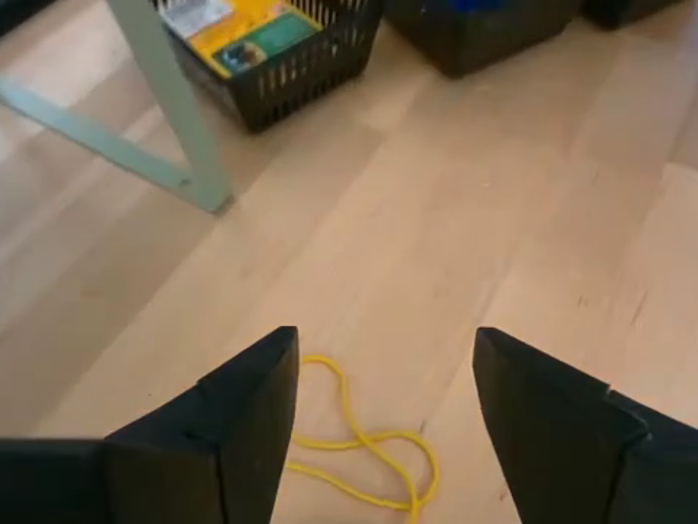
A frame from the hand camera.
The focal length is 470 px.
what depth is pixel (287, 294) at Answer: It's roughly 8.8 inches from the lens.
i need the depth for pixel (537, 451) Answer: I'd estimate 3.1 inches.
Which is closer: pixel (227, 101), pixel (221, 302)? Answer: pixel (221, 302)
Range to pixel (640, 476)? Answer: Looks like 2.2 inches.
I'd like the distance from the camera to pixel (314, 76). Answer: Its depth is about 10.7 inches.
